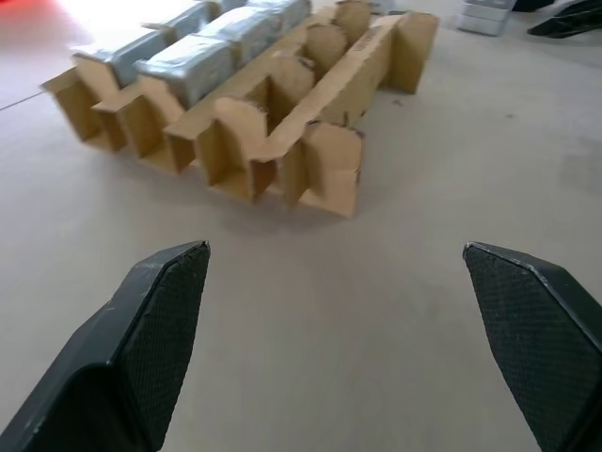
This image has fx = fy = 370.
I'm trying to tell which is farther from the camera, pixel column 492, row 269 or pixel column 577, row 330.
Pixel column 492, row 269
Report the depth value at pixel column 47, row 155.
21.4 centimetres
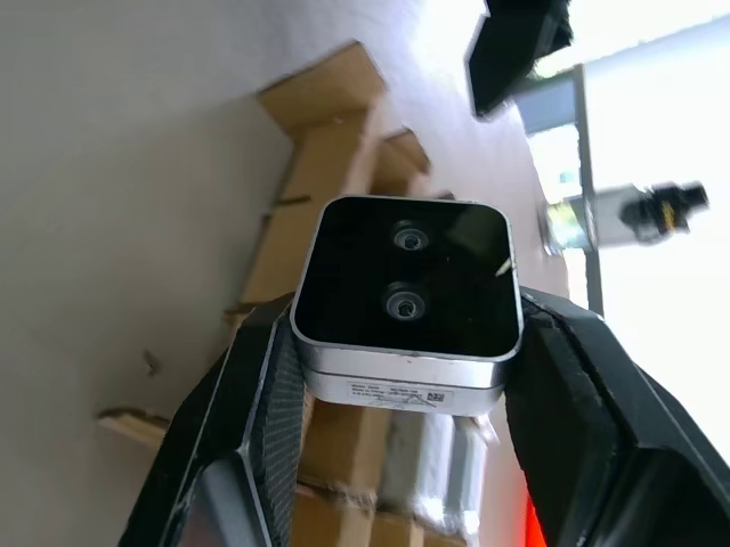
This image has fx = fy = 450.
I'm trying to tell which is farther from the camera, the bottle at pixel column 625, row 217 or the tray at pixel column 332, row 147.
The bottle
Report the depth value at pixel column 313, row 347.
8.0 centimetres
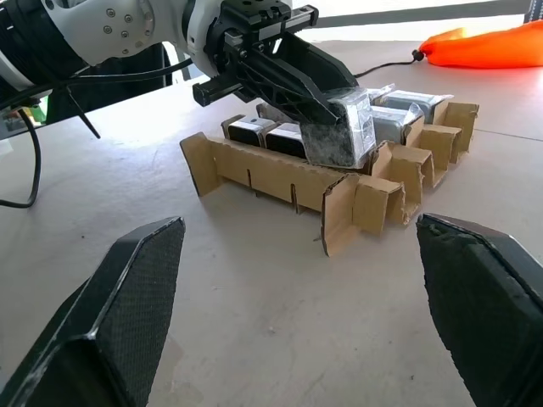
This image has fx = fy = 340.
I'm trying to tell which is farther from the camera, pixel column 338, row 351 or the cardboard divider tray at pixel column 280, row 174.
The cardboard divider tray at pixel column 280, row 174
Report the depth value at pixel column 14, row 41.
22.1 centimetres
